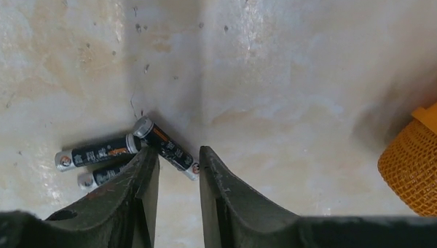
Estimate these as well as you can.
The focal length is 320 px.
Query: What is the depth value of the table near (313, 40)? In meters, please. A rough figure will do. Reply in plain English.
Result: From where the picture was taken, the table near (313, 40) is about 0.13m away.
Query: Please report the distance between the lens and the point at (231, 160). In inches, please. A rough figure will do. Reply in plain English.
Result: The point at (231, 160) has a depth from the camera of 7in.
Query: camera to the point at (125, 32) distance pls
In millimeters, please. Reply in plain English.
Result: Relative to the camera, the point at (125, 32) sits at a depth of 122mm.
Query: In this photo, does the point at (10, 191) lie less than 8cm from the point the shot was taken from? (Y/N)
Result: N
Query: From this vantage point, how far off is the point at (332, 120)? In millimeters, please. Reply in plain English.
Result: The estimated depth of the point at (332, 120) from the camera is 161mm.
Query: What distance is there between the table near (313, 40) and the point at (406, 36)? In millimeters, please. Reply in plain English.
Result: Between the table near (313, 40) and the point at (406, 36), the distance is 40mm.
